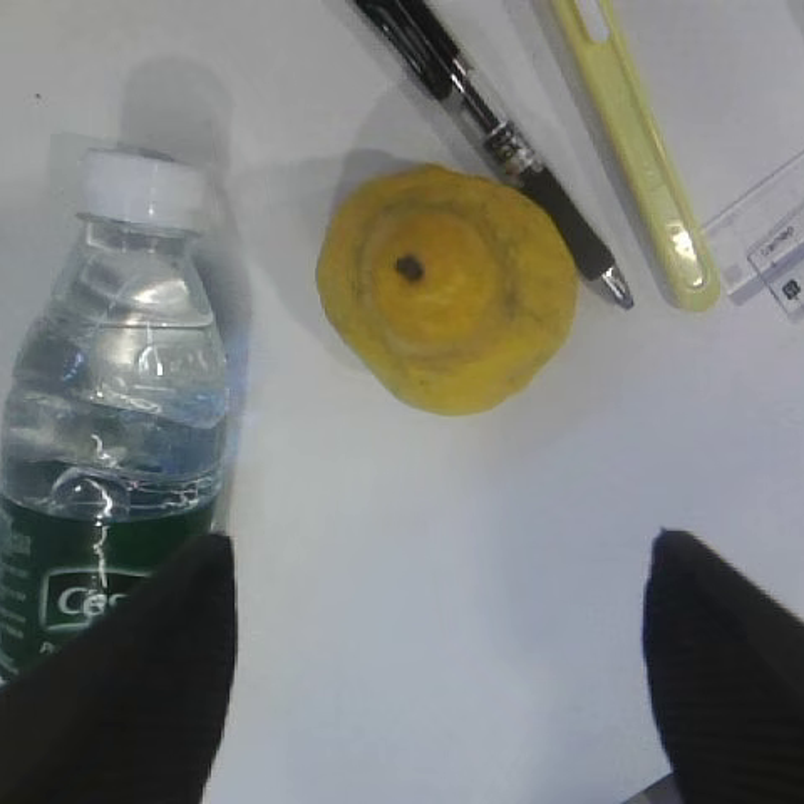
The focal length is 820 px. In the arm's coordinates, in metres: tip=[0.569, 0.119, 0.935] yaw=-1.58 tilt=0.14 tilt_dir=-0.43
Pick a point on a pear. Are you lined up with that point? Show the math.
Pear: at (446, 285)
Going straight down, the gripper lands at: (414, 397)
Error right in the image ≈ 0.006 m
Error up in the image ≈ 0.035 m
Image right, in the arm's axes = (cos(yaw), sin(yaw)) = (cos(-1.58), sin(-1.58)) = (-0.009, -1.000)
Image up, in the arm's axes = (-sin(yaw), cos(yaw)) = (1.000, -0.009)
Move = error right × image right + error up × image up = 0.006 × (-0.009, -1.000) + 0.035 × (1.000, -0.009) = (0.035, -0.006) m
Target = tip + move = (0.569, 0.119) + (0.035, -0.006) = (0.604, 0.113) m
Distance to move = √(0.035² + (-0.006)²) = 0.036 m
Lined up (within 0.02 m)? 0.036 ≥ 0.02, so no
